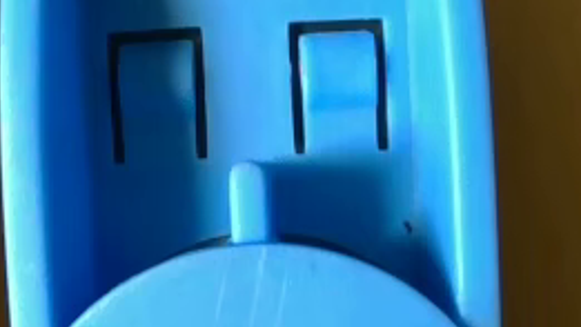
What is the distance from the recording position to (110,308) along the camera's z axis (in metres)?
0.073

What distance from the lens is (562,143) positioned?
5.32 inches

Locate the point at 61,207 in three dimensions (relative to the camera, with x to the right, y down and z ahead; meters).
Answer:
(-0.026, 0.005, 0.081)

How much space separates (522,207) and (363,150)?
0.199 feet

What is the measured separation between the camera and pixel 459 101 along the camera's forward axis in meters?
0.079

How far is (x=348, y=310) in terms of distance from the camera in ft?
0.238

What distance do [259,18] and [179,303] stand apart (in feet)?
0.120

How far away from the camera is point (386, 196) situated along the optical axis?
0.088 m

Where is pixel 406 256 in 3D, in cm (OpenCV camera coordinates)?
(1.4, 1.1, 8.7)

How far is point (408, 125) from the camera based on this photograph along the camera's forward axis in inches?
3.48

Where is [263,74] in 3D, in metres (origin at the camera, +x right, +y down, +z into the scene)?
(-0.003, -0.011, 0.089)

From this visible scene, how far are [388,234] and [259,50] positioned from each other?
2.7cm

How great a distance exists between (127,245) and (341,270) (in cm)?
2.9

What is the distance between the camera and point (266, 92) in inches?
3.51

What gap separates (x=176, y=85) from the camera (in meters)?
0.089

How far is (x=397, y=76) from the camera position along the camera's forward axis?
0.291ft
